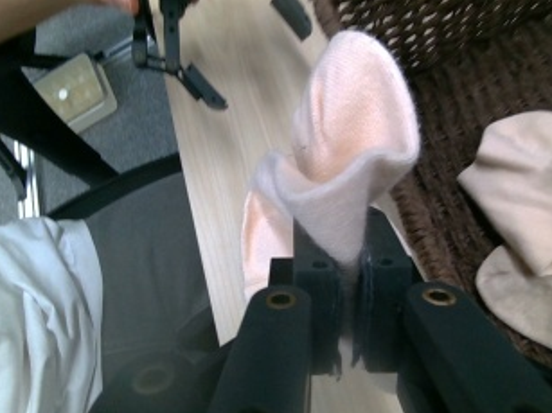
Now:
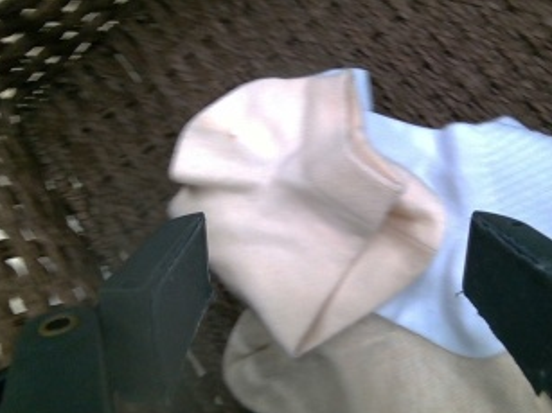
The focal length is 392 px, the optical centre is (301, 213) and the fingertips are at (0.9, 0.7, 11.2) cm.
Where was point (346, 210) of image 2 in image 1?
out of view
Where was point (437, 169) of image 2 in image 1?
out of view
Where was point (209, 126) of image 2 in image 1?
[500, 131]
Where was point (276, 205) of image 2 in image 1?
[544, 183]
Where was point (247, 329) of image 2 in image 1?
[497, 258]
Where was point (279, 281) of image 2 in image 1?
[537, 228]
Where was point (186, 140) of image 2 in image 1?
[488, 135]
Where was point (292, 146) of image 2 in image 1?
out of view
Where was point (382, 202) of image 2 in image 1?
out of view
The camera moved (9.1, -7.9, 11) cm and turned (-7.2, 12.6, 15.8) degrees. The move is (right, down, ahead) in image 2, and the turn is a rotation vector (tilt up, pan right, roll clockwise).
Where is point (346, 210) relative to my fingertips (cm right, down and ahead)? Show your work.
In image 1: out of view, so can't triangulate
Estimated depth ≈ 13.6 cm
Right of the camera = (x - centre x) × depth / focal length = (346 - 301) × 13.6 / 392 = 1.6 cm
Down from the camera = (y - centre y) × depth / focal length = (210 - 213) × 13.6 / 392 = -0.1 cm
From the fingertips = (right, down, depth) - fingertips = (1.6, -0.1, 13.6) - (0.9, 0.7, 11.2) = (0.7, -0.8, 2.4) cm
Between the fingers? no
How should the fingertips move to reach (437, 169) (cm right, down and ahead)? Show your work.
In image 1: out of view, so can't triangulate
Estimated depth ≈ 15.9 cm
Right of the camera = (x - centre x) × depth / focal length = (437 - 301) × 15.9 / 392 = 5.5 cm
Down from the camera = (y - centre y) × depth / focal length = (169 - 213) × 15.9 / 392 = -1.8 cm
From the fingertips = (right, down, depth) - fingertips = (5.5, -1.8, 15.9) - (0.9, 0.7, 11.2) = (4.6, -2.5, 4.7) cm
Between the fingers? no
